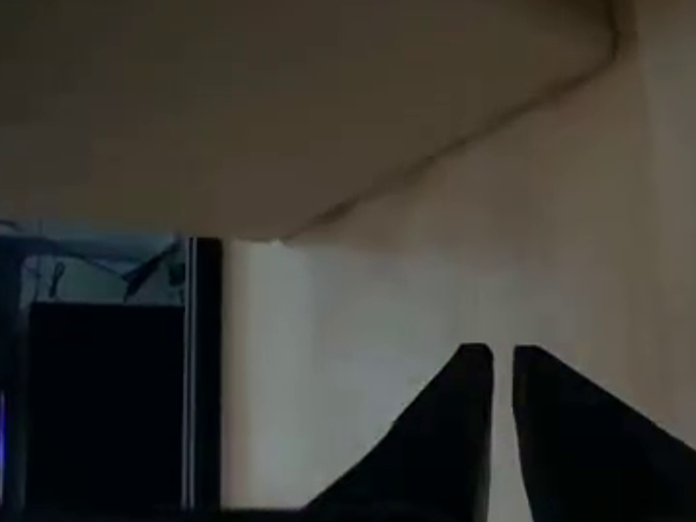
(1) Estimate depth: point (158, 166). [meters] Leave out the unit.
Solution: 0.277
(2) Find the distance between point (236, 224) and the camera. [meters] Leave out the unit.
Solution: 0.345
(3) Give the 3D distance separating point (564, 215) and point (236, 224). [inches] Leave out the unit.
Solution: 7.1
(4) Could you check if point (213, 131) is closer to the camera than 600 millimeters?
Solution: yes
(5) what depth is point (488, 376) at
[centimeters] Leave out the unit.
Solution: 8.7
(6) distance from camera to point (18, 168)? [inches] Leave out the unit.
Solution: 10.5
